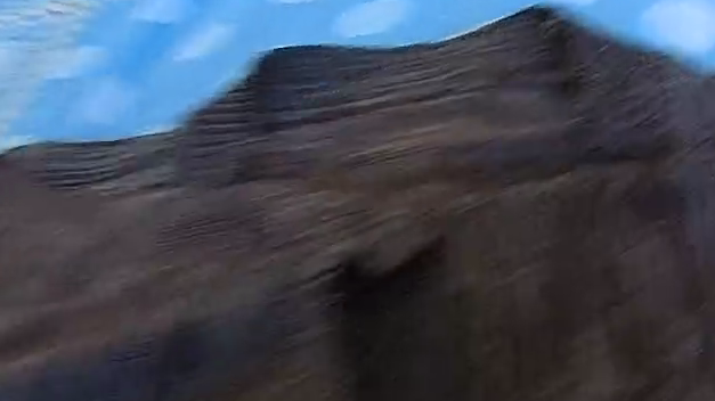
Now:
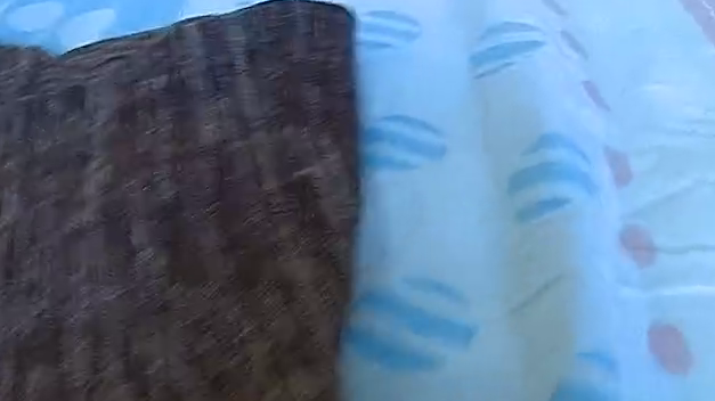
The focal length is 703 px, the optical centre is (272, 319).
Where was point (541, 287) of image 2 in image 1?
out of view
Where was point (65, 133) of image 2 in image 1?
out of view
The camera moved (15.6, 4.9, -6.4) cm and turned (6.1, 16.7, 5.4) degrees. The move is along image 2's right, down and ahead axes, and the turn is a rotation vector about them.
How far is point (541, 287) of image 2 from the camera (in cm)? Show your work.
Match in image 1: out of view, so can't triangulate
Depth by eye: about 15.6 cm
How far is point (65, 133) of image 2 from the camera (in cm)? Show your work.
Match in image 1: out of view, so can't triangulate
Depth by eye: about 22.8 cm
